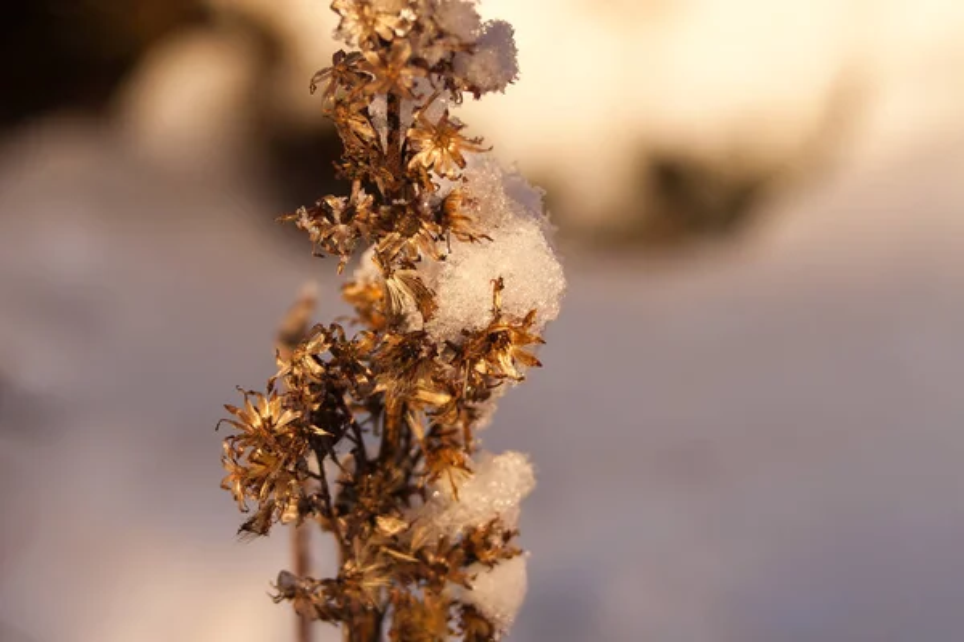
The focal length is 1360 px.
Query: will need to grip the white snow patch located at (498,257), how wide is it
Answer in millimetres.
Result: 9 mm.
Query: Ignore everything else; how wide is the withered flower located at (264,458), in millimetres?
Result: 6 mm.
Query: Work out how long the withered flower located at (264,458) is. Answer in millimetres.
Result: 12 mm.
